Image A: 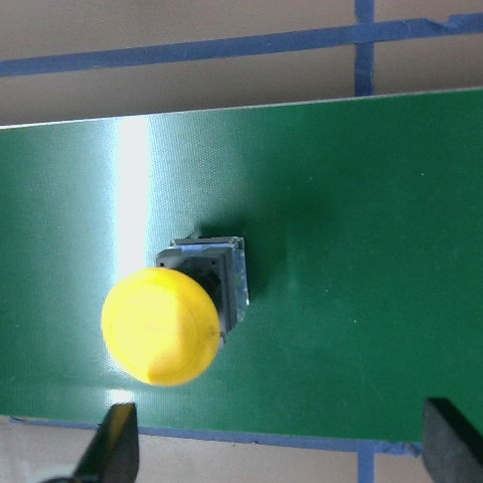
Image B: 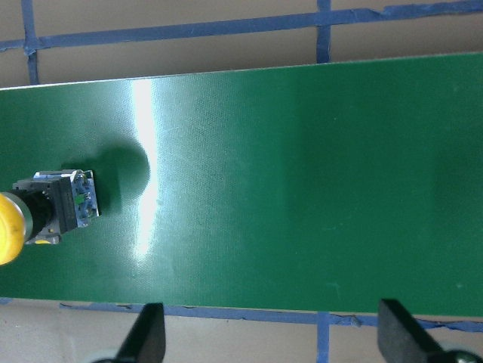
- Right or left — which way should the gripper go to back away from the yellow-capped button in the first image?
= right
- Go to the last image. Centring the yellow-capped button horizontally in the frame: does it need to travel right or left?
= right
